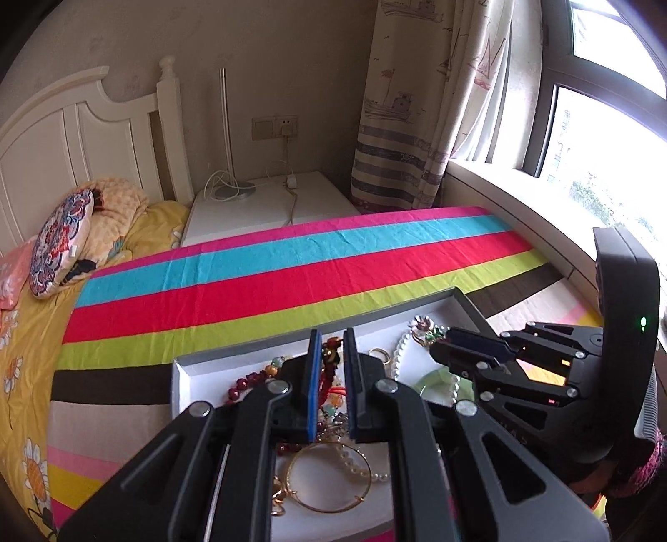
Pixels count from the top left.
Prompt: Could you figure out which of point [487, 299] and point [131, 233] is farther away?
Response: Point [131, 233]

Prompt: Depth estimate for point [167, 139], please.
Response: 67cm

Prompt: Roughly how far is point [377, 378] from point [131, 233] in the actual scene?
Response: 88cm

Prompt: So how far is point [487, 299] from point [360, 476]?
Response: 26cm

